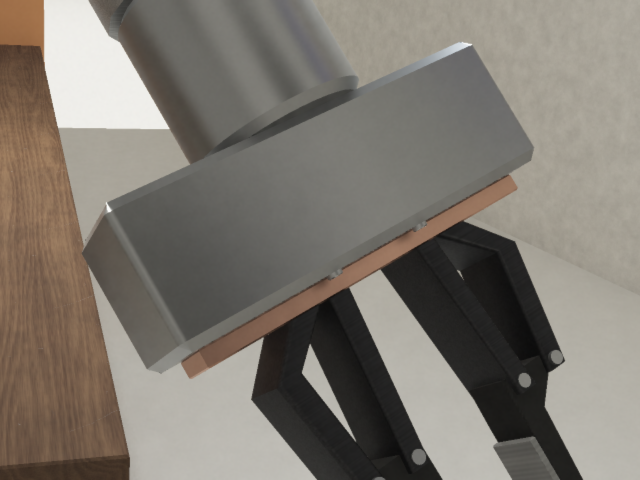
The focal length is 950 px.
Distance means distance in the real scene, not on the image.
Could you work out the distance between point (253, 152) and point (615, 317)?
about 3.45m
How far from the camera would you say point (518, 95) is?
about 4.20m
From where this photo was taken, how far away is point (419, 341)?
about 3.17m
